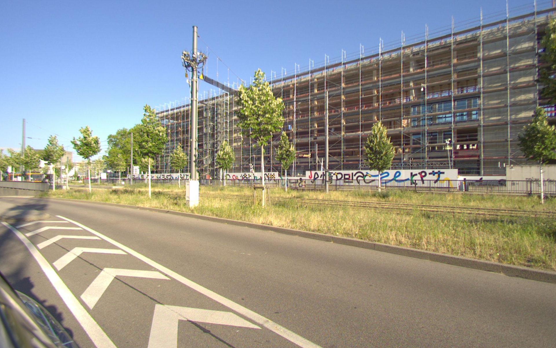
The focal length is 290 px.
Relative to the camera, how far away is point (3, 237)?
24.7ft

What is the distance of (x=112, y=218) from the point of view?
1078 cm

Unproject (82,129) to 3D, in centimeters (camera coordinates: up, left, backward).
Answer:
(375, 1703, -2491)

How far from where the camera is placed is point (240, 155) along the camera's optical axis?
63.9 m

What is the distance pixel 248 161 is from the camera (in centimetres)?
6232

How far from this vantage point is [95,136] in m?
25.2

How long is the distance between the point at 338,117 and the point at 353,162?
7953 mm

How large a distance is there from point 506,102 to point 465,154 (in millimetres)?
7494

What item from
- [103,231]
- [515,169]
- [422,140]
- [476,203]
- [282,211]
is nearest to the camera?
[103,231]

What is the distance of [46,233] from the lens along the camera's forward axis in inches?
315

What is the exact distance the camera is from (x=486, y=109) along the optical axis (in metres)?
36.7

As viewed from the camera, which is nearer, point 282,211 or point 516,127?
point 282,211

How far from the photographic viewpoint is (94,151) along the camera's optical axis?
82.4 ft

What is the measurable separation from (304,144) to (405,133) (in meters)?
19.4

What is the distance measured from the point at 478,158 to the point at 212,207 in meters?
36.2

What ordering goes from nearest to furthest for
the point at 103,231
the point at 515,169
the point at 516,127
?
the point at 103,231 → the point at 515,169 → the point at 516,127

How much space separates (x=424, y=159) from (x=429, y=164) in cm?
92

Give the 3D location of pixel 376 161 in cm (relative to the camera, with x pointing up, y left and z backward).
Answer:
(106, -846, -2499)

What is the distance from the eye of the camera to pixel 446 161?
39.4 meters

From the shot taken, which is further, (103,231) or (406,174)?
(406,174)

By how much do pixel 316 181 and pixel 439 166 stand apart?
16.9 m

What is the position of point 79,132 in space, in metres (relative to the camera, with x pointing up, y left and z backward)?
(3.46, 17.09, -24.73)

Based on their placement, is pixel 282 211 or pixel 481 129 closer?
pixel 282 211
